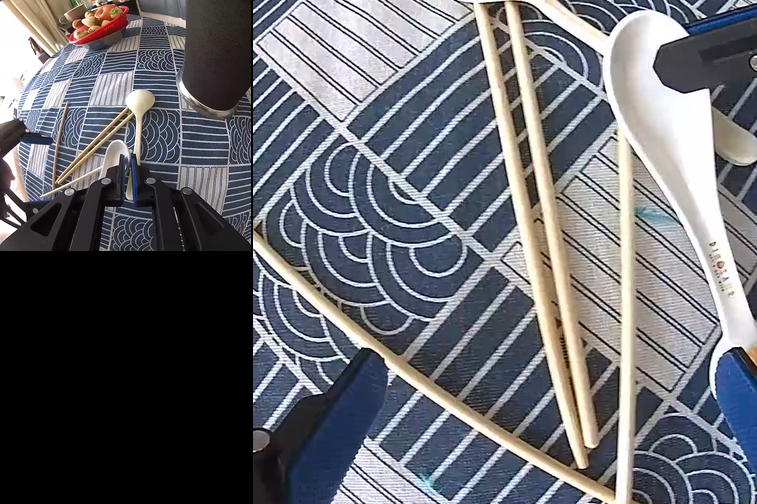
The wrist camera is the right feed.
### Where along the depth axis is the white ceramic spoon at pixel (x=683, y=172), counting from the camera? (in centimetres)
12.7

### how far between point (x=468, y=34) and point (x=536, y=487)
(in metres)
0.167

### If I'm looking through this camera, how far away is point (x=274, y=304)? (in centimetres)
13.4

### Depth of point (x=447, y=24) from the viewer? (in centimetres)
15.5

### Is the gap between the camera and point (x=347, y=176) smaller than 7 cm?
No.

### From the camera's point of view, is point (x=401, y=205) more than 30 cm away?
No.

